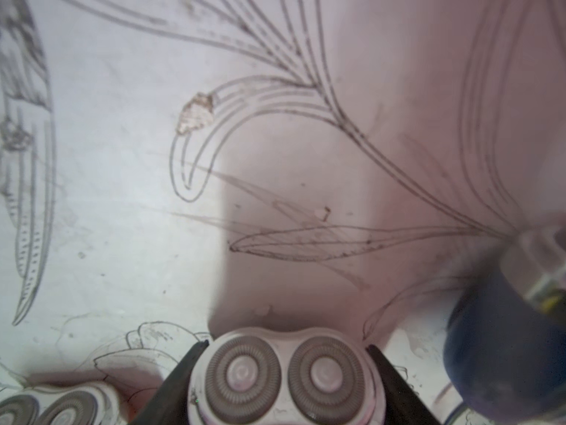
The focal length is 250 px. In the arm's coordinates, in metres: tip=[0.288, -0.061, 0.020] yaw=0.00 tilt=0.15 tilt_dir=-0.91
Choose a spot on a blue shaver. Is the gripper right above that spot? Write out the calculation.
Blue shaver: pixel (283, 380)
Going straight down, the gripper lands at: (284, 334)
Gap right in the image ≈ -0.003 m
Gap up in the image ≈ 0.026 m (measured in the arm's xy plane; from this camera angle, the point appears below the landing spot)
Image right, in the arm's axes = (cos(yaw), sin(yaw)) = (cos(0.00), sin(0.00)) = (1.000, 0.000)
Image up, in the arm's axes = (-sin(yaw), cos(yaw)) = (0.000, 1.000)
Move = gap right · image right + gap up · image up = -0.003 · (1.000, 0.000) + 0.026 · (0.000, 1.000) = (-0.003, 0.026) m
Goal = tip + move = (0.288, -0.061) + (-0.003, 0.026) = (0.285, -0.035) m
Distance to move = √((-0.003)² + 0.026²) = 0.026 m
Lined up (within 0.02 m)? 0.026 ≥ 0.02, so no
